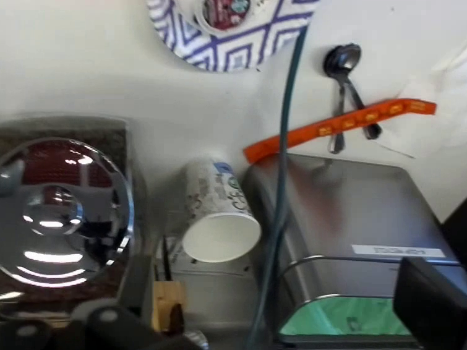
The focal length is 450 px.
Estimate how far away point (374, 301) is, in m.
0.474
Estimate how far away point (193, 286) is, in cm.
71.9
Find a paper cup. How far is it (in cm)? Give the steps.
Position in the image: (223, 230)
Edges: (220, 261), (225, 163)
Apparent size = sqrt((225 - 220)**2 + (261 - 163)**2) = 98 px
Physical size ~ 11.5 cm
Distance = focal length * physical size / apparent size = 450 * 11.5 / 98 = 52.8 cm
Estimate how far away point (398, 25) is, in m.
0.431
